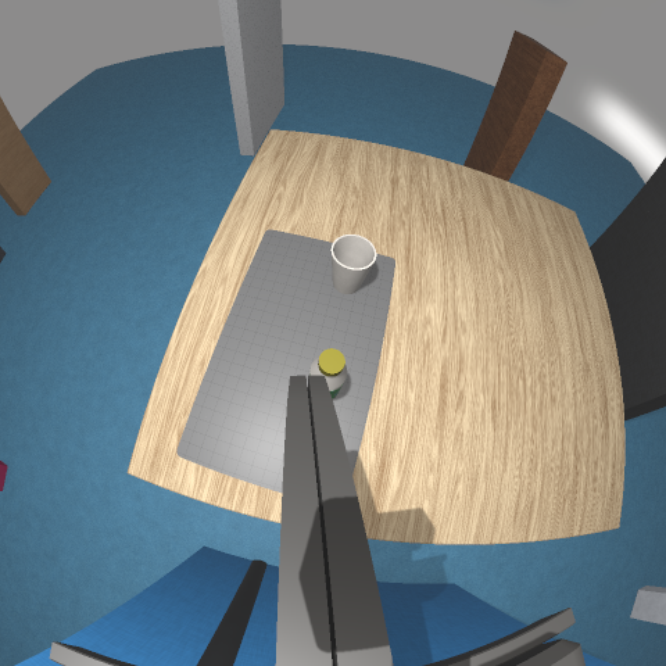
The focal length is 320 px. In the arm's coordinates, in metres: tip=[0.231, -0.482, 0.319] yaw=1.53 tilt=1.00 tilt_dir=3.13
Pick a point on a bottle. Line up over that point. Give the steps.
Bottle: at (330, 369)
Going straight down, the gripper lands at: (299, 442)
Gap right in the picture: about 0.034 m
Gap up in the picture: about 0.070 m
Picture right, in the arm's axes = (cos(yaw), sin(yaw)) = (cos(1.53), sin(1.53)) = (0.041, 0.999)
Picture up, in the arm's axes = (-sin(yaw), cos(yaw)) = (-0.999, 0.041)
Move = gap right * picture right + gap up * picture up = 0.034 * (0.041, 0.999) + 0.070 * (-0.999, 0.041) = (-0.069, 0.037) m
New position = tip + move = (0.231, -0.482) + (-0.069, 0.037) = (0.162, -0.445) m
Length of the move = sqrt((-0.069)^2 + 0.037^2) = 0.078 m
Lined up before moving (within 0.02 m)? 0.078 >= 0.02, so no
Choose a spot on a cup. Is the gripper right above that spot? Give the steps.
Cup: at (351, 257)
Going straight down, the gripper lands at: (299, 442)
Gap right in the picture: about 0.092 m
Gap up in the picture: about 0.290 m
Picture right, in the arm's axes = (cos(yaw), sin(yaw)) = (cos(1.53), sin(1.53)) = (0.041, 0.999)
Picture up, in the arm's axes = (-sin(yaw), cos(yaw)) = (-0.999, 0.041)
Move = gap right * picture right + gap up * picture up = 0.092 * (0.041, 0.999) + 0.290 * (-0.999, 0.041) = (-0.286, 0.104) m
New position = tip + move = (0.231, -0.482) + (-0.286, 0.104) = (-0.055, -0.378) m
Length of the move = sqrt((-0.286)^2 + 0.104^2) = 0.304 m
Lined up (within 0.02 m)? 0.304 >= 0.02, so no
